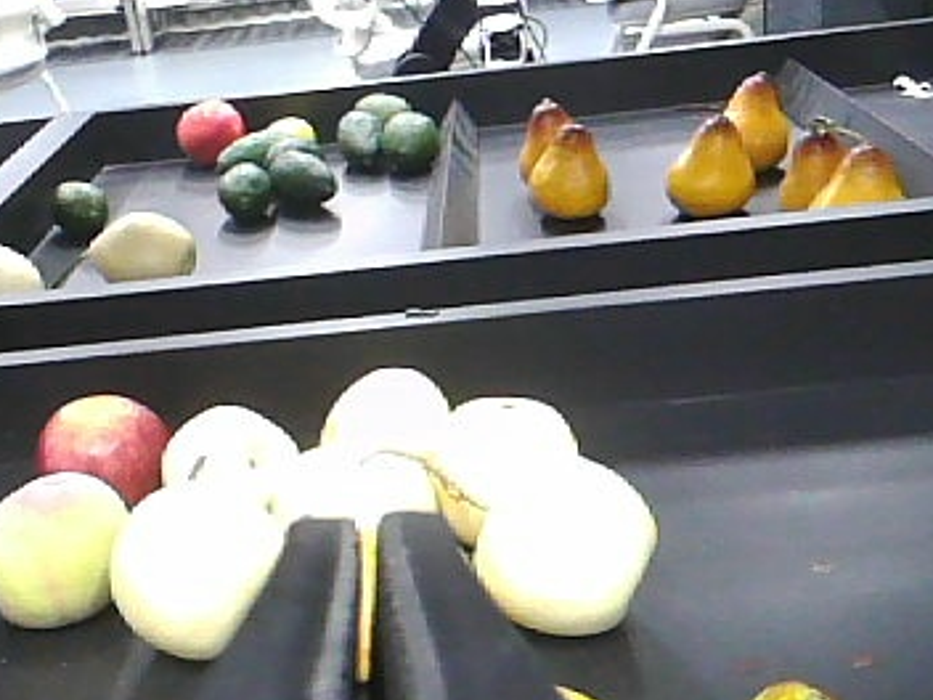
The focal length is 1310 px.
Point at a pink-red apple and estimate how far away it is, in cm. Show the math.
Position in the image: (213, 123)
Edge pixels: (186, 152), (229, 105)
Span in the image = sqrt((229 - 186)**2 + (152 - 105)**2) = 64 px
Physical span ~ 7.6 cm
Distance = focal length * physical span / span in the image = 1310 * 7.6 / 64 = 155.6 cm
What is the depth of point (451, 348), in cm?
83.2
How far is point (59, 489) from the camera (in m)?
0.684
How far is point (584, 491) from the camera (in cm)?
59.7
